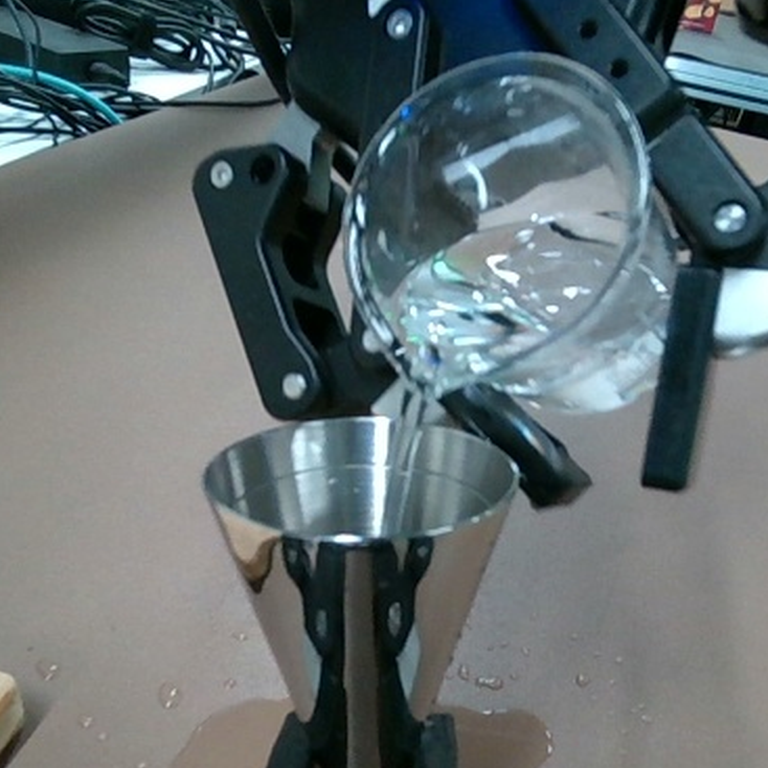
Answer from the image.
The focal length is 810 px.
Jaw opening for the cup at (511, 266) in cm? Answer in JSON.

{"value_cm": 6.1}

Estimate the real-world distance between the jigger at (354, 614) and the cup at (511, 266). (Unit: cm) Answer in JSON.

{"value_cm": 7.4}

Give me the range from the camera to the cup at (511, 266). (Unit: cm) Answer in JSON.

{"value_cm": 15.3}

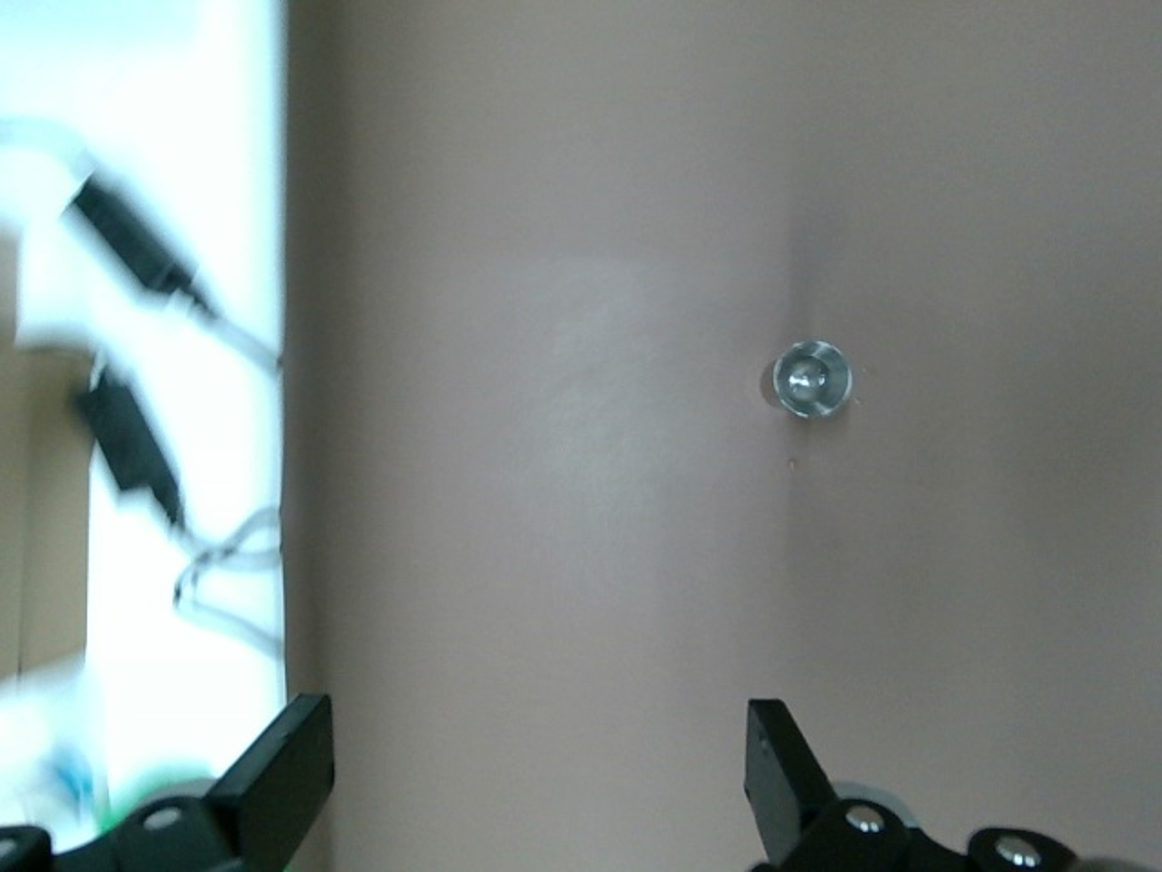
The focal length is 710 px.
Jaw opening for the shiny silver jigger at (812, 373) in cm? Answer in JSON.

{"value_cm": 5.8}

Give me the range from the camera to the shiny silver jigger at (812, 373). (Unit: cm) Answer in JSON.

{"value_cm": 54.7}

